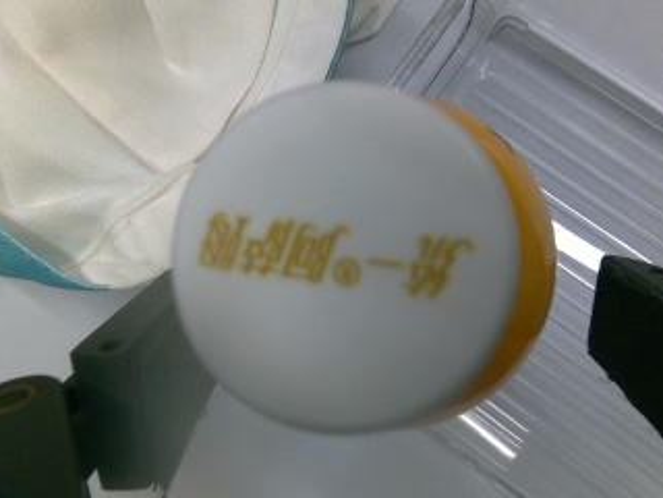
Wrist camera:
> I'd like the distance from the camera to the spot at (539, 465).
roughly 0.191 m
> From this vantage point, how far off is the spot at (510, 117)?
roughly 0.197 m
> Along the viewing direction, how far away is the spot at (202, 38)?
roughly 0.192 m
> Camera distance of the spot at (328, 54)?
roughly 0.160 m
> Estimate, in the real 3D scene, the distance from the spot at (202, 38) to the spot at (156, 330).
roughly 0.158 m
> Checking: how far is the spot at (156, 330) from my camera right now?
roughly 0.072 m
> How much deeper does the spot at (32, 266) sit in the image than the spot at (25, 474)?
roughly 0.097 m
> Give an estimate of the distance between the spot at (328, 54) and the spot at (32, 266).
roughly 0.120 m
